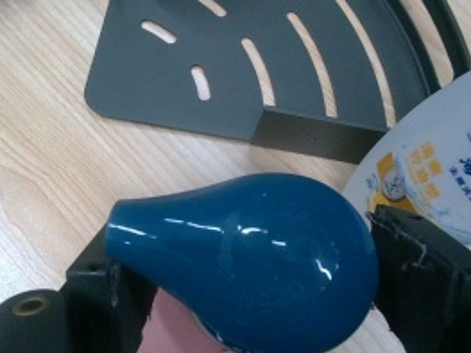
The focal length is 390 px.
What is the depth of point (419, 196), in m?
0.154
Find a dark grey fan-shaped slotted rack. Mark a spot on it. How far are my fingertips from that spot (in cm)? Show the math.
Where the fingertips would meet: pixel (255, 237), depth ≈ 11.2 cm
Dark grey fan-shaped slotted rack: pixel (171, 40), depth ≈ 24.7 cm
Ahead = object depth - fingertip depth = 24.7 - 11.2 = 13.5 cm
Right of the fingertips ≈ -4.3 cm
Down from the fingertips ≈ -11.7 cm
Distance = sqrt(ahead^2 + right^2 + down^2) = sqrt(13.5^2 + (-4.3)^2 + (-11.7)^2) = 18.4 cm
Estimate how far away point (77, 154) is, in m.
0.220
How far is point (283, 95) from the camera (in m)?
0.246
